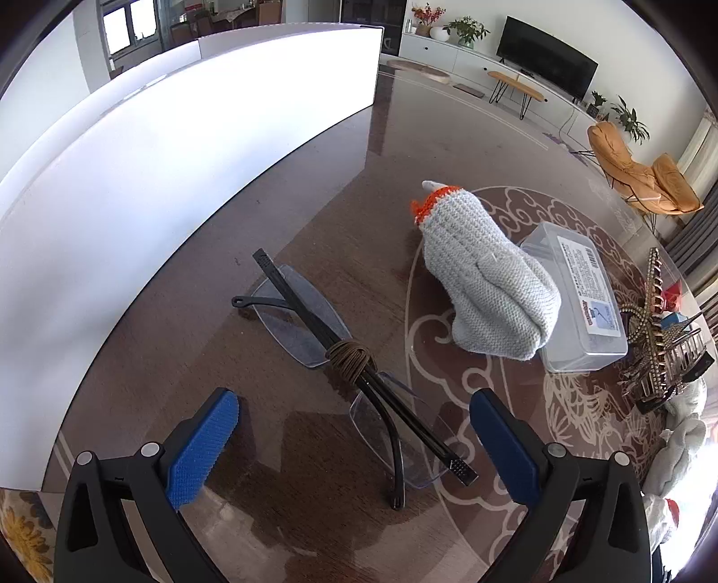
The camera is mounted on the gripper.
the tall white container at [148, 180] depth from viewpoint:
9 centimetres
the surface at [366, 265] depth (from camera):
14 centimetres
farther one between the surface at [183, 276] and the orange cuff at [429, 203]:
The surface at [183, 276]
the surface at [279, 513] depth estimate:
9 centimetres
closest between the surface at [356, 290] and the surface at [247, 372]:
The surface at [247, 372]
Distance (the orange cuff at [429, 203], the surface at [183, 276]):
13 centimetres
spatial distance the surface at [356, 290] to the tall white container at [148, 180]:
11 centimetres
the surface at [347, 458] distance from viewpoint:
10 centimetres
